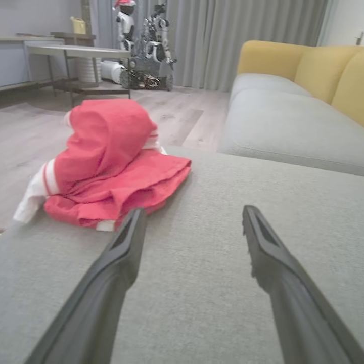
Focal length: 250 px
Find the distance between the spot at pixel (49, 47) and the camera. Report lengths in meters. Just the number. 1.851
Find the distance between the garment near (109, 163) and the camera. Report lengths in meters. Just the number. 0.320
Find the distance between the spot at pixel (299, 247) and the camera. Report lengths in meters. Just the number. 0.269
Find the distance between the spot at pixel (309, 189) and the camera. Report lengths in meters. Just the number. 0.384
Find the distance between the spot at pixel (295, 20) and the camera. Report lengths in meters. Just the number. 3.103
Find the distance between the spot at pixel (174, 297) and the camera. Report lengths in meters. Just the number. 0.220
